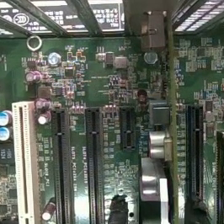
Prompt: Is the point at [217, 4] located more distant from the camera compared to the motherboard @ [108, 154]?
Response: nope

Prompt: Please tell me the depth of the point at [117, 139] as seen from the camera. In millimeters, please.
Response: 208 mm

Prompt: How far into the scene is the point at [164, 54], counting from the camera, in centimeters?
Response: 20.1 cm

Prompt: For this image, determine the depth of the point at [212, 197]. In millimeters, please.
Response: 207 mm

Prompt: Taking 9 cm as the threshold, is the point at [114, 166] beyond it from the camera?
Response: yep

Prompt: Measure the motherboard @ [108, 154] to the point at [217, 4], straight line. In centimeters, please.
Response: 11.9 cm

